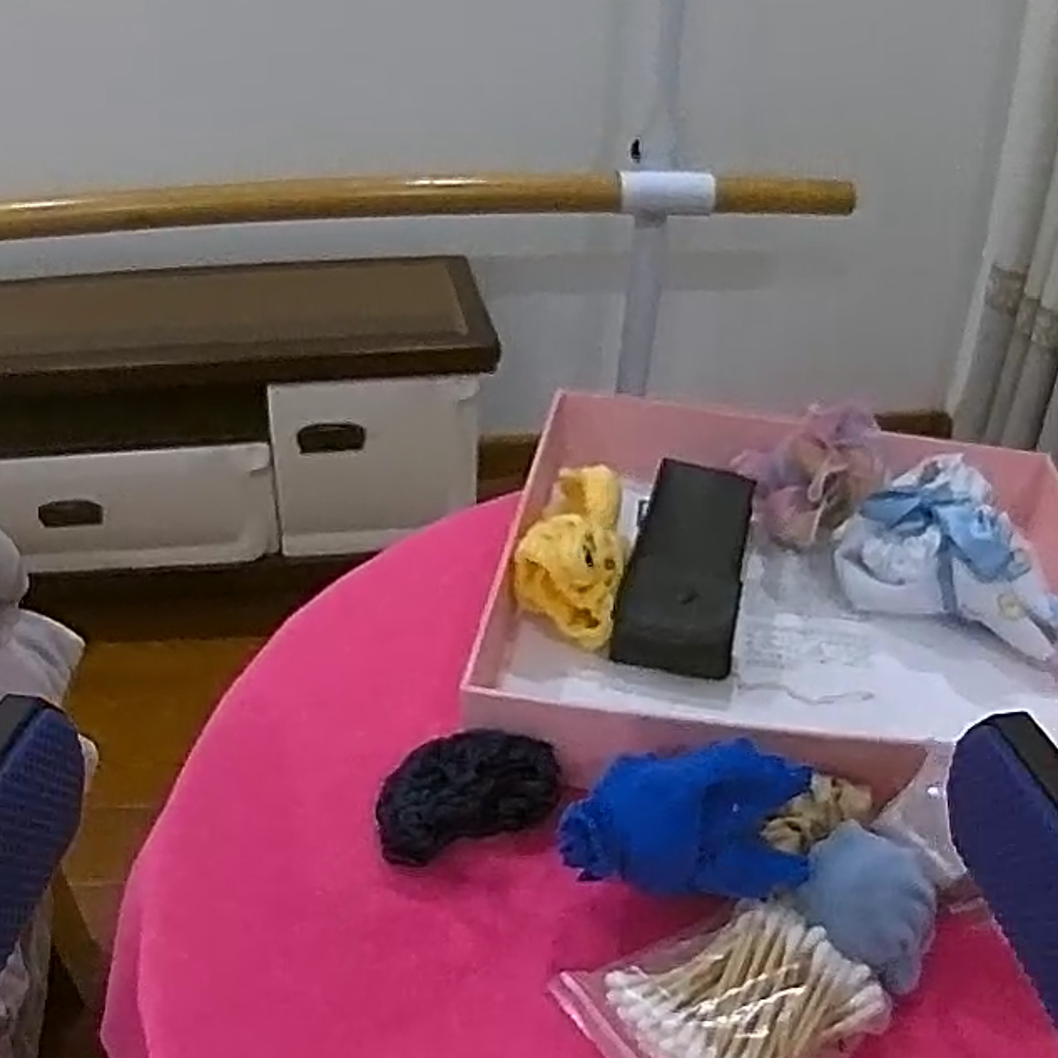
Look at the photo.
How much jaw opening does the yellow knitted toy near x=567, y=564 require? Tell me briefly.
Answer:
5.6 centimeters or so.
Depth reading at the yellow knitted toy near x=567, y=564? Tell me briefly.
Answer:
Roughly 51.8 centimeters.
